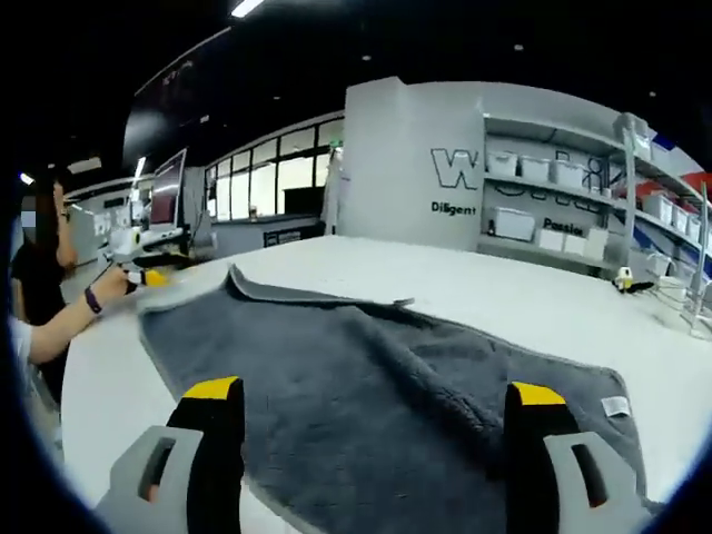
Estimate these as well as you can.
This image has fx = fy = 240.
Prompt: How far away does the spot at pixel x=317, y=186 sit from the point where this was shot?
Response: About 3.77 metres

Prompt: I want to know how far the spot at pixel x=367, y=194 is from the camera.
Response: About 2.71 metres

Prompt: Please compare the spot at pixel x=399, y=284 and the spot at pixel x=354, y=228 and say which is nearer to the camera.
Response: The spot at pixel x=399, y=284

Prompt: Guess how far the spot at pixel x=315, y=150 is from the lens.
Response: About 3.65 metres

